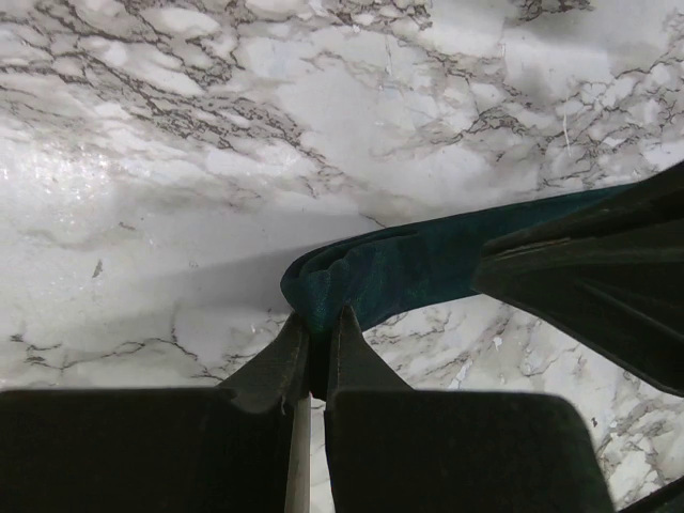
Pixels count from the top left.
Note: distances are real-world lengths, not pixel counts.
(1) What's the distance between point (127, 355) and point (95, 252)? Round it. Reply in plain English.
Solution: As the crow flies, point (127, 355) to point (95, 252) is 4cm.
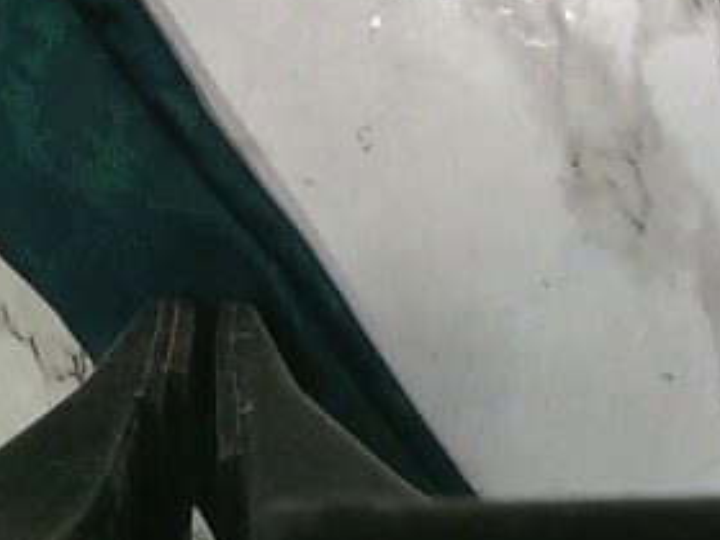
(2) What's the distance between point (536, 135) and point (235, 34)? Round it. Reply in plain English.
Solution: As the crow flies, point (536, 135) to point (235, 34) is 5cm.
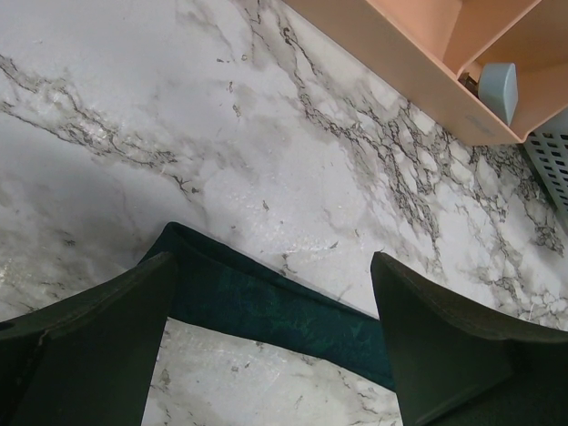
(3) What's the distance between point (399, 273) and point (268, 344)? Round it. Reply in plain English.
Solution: As the crow flies, point (399, 273) to point (268, 344) is 12cm.
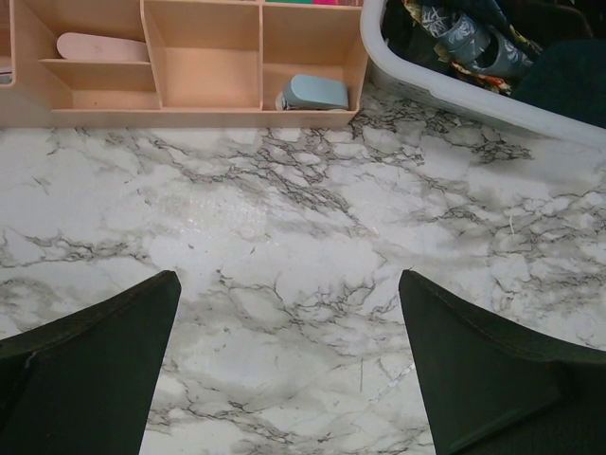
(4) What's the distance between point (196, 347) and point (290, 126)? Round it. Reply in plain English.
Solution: As the crow flies, point (196, 347) to point (290, 126) is 22cm.
